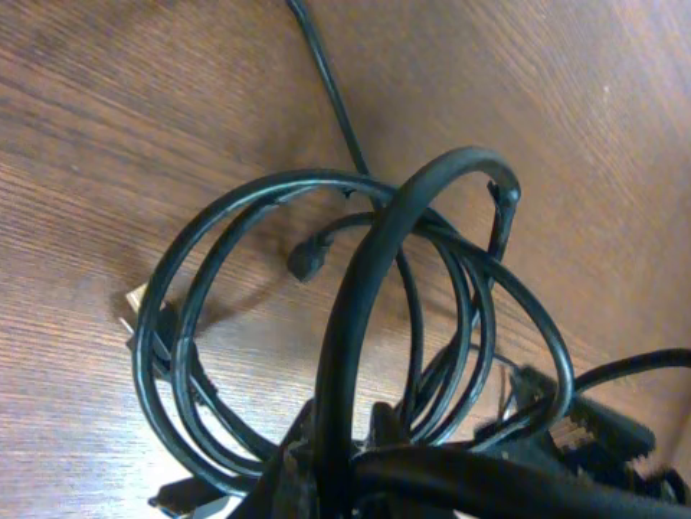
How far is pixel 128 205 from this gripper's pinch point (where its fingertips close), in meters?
0.14

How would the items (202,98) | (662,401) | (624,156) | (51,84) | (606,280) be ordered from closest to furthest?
(51,84)
(202,98)
(624,156)
(606,280)
(662,401)

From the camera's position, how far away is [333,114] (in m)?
0.24

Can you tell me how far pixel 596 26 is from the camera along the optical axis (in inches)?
14.01

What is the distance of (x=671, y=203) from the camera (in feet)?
1.74

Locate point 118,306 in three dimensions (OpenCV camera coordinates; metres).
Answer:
(-0.095, 0.020, 0.199)

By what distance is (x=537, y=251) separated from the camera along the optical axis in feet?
1.25

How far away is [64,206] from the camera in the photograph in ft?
0.58

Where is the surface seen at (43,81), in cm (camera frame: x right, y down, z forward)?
(-10.6, -6.2, 16.5)

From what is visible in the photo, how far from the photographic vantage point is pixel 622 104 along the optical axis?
0.41 meters

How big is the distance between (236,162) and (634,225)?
44.6cm

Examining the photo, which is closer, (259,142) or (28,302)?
(28,302)

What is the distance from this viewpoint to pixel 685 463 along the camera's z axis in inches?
32.27

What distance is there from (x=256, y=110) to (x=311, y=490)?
0.606 feet

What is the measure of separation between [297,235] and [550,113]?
22.9 centimetres

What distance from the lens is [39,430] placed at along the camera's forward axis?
0.19 metres

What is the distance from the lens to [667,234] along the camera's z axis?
0.55 metres

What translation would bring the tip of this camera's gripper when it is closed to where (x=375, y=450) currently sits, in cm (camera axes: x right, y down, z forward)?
(0.3, -0.5, -2.3)

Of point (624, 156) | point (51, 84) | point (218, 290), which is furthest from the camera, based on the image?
point (624, 156)

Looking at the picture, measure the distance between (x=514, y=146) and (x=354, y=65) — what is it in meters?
0.15

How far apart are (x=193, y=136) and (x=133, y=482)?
16.3cm

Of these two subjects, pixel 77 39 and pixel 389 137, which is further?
pixel 389 137

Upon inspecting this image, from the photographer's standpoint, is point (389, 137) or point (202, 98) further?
point (389, 137)

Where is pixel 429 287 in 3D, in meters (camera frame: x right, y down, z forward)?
(0.057, 0.019, 0.314)

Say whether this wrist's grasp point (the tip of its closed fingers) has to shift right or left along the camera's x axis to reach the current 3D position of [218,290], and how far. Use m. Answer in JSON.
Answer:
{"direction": "left", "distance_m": 0.062}

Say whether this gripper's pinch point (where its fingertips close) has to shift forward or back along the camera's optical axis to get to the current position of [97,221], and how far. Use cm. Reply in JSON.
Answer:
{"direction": "forward", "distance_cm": 9.1}

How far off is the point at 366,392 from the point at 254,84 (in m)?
0.20
